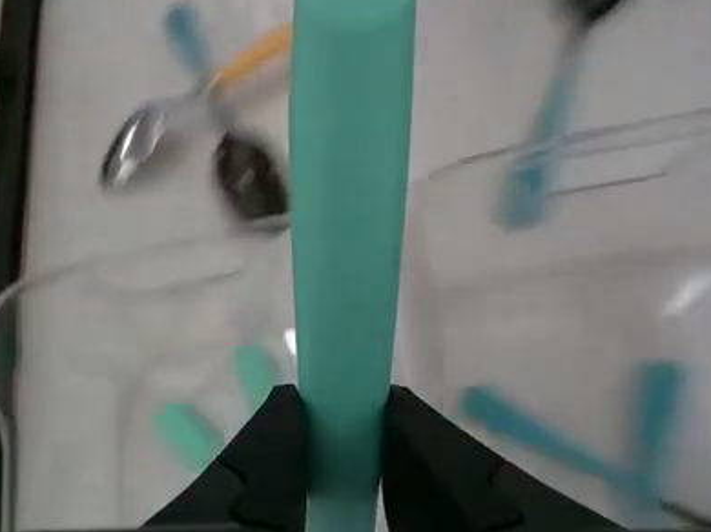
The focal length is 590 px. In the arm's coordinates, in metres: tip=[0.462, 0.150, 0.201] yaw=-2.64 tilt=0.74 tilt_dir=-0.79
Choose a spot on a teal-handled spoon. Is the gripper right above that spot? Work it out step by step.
Teal-handled spoon: pixel (349, 252)
Spot straight below the gripper: (343, 414)
Gap right in the picture ≈ 0.008 m
Gap up in the picture ≈ 0.014 m
Picture right, in the arm's axes = (cos(yaw), sin(yaw)) = (cos(-2.64), sin(-2.64)) = (-0.877, -0.481)
Picture up, in the arm's axes = (-sin(yaw), cos(yaw)) = (0.481, -0.877)
Move = gap right * picture right + gap up * picture up = 0.008 * (-0.877, -0.481) + 0.014 * (0.481, -0.877) = (0.000, -0.016) m
Goal = tip + move = (0.462, 0.150) + (0.000, -0.016) = (0.462, 0.134) m
Distance to move = sqrt(0.000^2 + (-0.016)^2) = 0.016 m
Lined up (within 0.02 m)? 0.016 < 0.02, so yes
